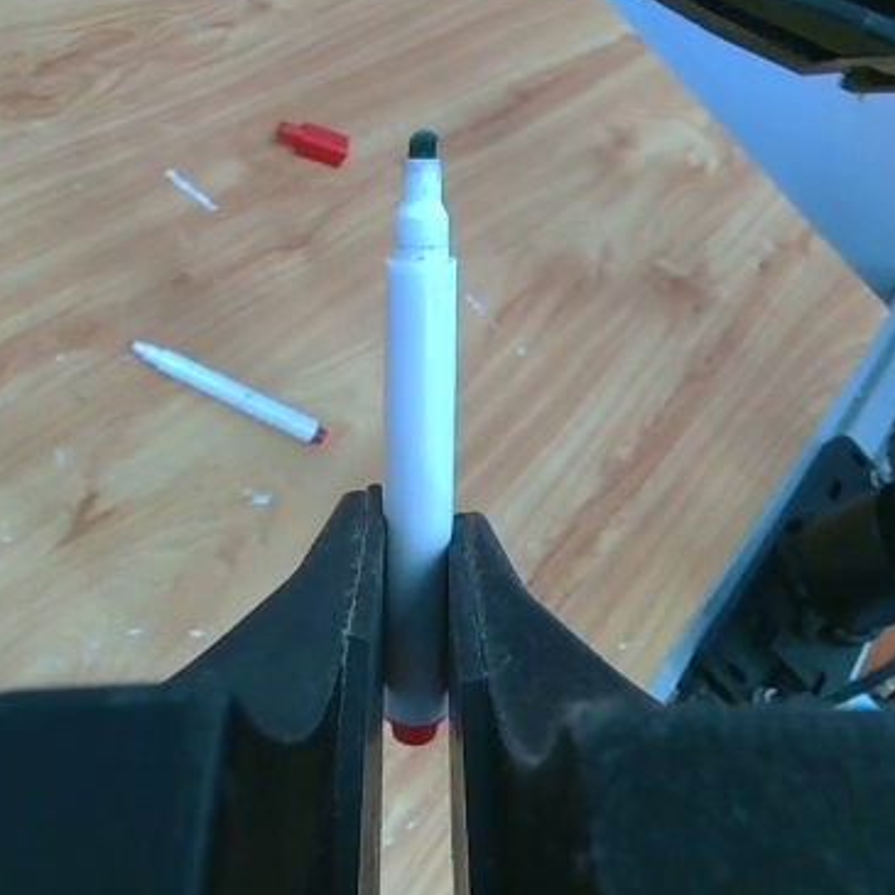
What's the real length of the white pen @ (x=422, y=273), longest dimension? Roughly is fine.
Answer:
About 8 cm.
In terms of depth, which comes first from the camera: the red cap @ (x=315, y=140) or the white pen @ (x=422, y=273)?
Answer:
The white pen.
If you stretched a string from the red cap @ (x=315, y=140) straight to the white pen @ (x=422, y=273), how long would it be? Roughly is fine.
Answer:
About 36 cm.
